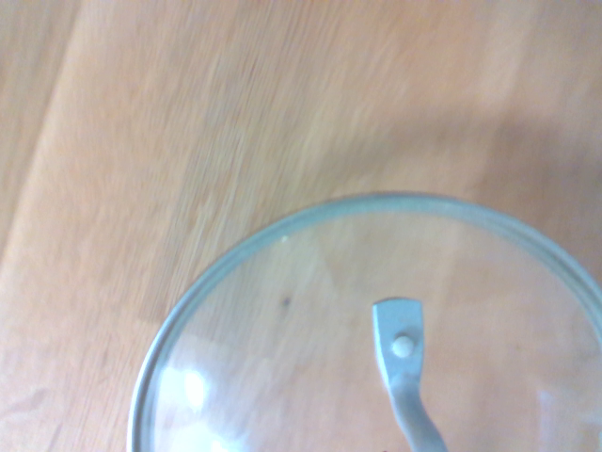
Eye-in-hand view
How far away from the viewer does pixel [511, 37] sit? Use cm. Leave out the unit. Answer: 20.2
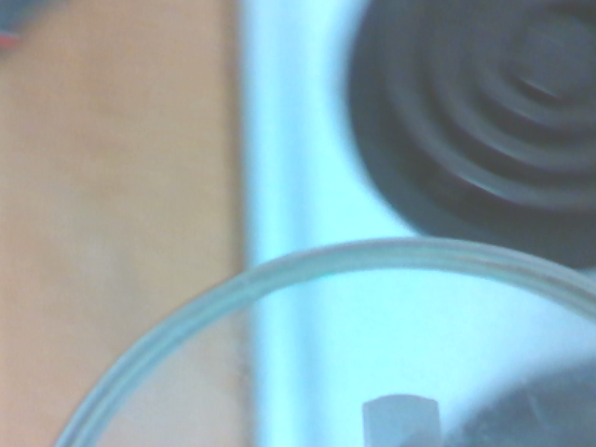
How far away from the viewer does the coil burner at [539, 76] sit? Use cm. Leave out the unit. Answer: 37.2
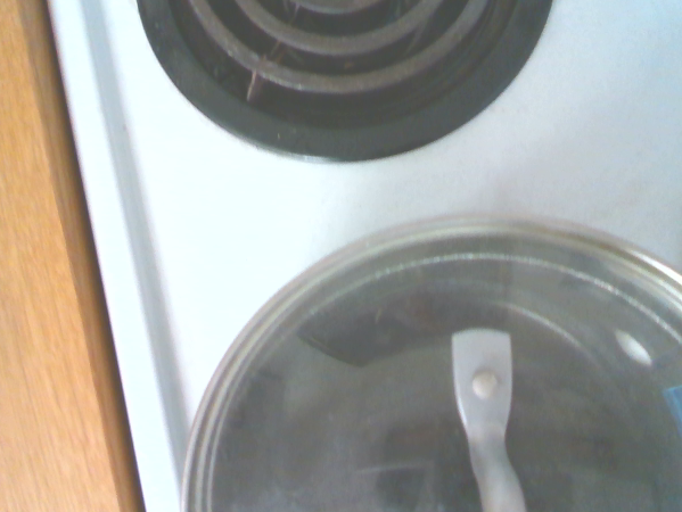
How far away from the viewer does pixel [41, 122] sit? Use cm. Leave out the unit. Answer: 28.9
